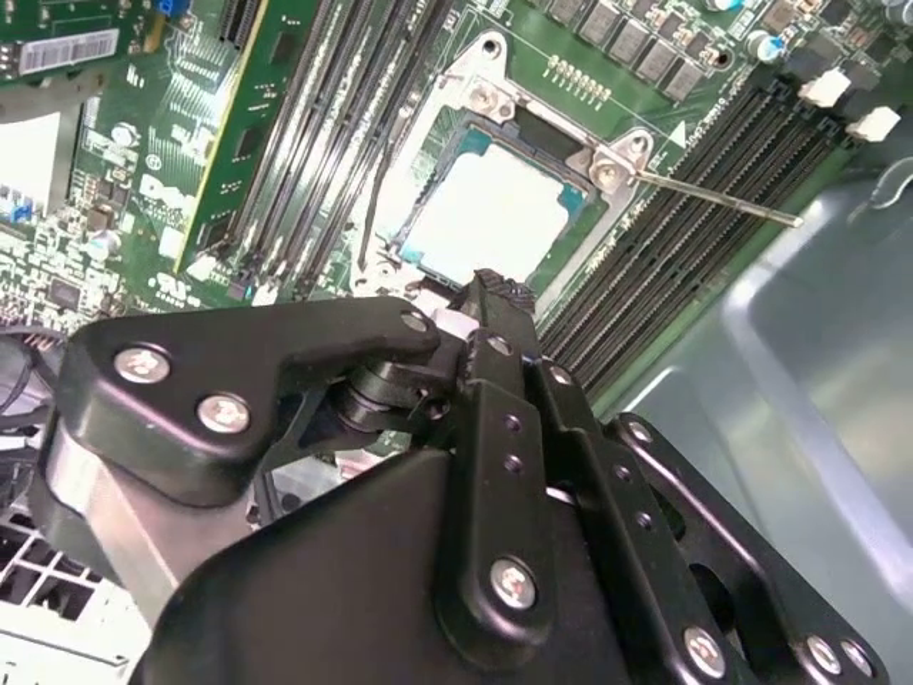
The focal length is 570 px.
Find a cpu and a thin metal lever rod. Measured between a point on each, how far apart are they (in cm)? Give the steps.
Cpu: pixel (492, 214), depth ~ 19.1 cm
Thin metal lever rod: pixel (713, 194), depth ~ 18.9 cm
Offset in the image plane ~ 7.5 cm
Depth offset = 19.1 - 18.9 = 0.2 cm
Distance = sqrt(offset in the image plane**2 + depth offset**2) = sqrt(7.5**2 + 0.2**2) = 7.5 cm
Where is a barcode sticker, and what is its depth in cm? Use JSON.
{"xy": [64, 53], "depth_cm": 13.0}
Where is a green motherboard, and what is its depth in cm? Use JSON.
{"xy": [173, 171], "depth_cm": 19.5}
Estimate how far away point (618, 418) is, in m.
0.122
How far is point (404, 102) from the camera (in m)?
0.178
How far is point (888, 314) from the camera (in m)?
0.154
